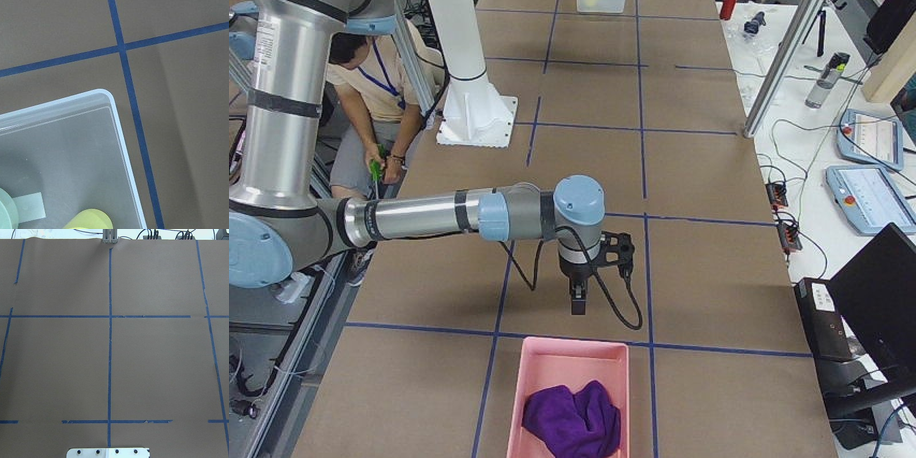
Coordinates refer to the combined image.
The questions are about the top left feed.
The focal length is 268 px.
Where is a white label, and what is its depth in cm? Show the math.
Location: (30, 207)
Edge pixels: (18, 210), (43, 204)
Size in the image = √((43 − 18)² + (210 − 204)²) = 26 px
Real size ≈ 3.5 cm
Distance = focal length × real size / size in the image = 268 × 3.5 / 26 = 36.1 cm
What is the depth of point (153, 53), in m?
0.377
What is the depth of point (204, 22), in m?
0.379
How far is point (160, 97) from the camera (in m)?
0.375
